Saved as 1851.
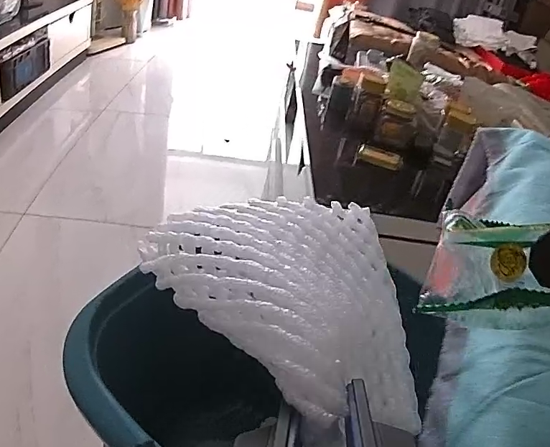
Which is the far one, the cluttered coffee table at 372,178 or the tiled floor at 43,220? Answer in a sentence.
Of the two, the cluttered coffee table at 372,178 and the tiled floor at 43,220, the farther is the tiled floor.
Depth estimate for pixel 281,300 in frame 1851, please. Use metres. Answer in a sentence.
Pixel 281,300 in frame 1851 appears at a camera distance of 0.13 m.
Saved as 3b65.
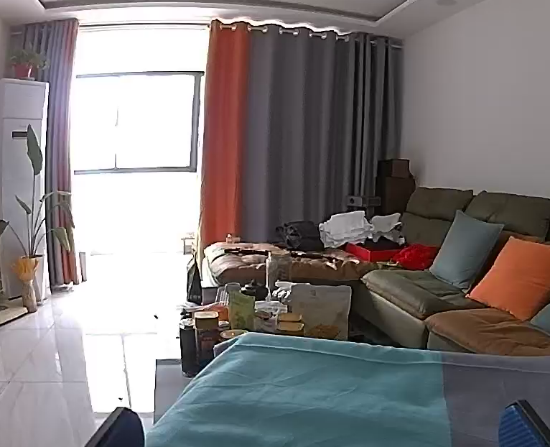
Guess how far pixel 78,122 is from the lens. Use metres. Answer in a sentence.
The distance from the camera to pixel 78,122 is 3.72 m.
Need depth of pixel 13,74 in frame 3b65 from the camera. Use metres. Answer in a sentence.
From where the picture was taken, pixel 13,74 in frame 3b65 is about 3.17 m away.
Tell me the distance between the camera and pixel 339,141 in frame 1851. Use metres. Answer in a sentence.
From the lens, pixel 339,141 in frame 1851 is about 1.04 m away.
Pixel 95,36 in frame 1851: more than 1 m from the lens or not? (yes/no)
yes
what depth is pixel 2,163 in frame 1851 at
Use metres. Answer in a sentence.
Measured from the camera, pixel 2,163 in frame 1851 is 1.46 m away.
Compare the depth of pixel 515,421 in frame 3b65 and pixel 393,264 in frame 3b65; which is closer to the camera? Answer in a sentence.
For pixel 515,421 in frame 3b65 versus pixel 393,264 in frame 3b65, closer to the camera is pixel 515,421 in frame 3b65.
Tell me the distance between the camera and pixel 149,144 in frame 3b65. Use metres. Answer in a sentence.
The picture puts pixel 149,144 in frame 3b65 at a depth of 3.88 m.
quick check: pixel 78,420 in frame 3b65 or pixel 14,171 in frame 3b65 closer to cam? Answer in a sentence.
Measured from the camera, the closer of pixel 78,420 in frame 3b65 and pixel 14,171 in frame 3b65 is pixel 78,420 in frame 3b65.
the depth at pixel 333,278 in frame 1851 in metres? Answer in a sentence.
The distance from the camera to pixel 333,278 in frame 1851 is 0.14 m.
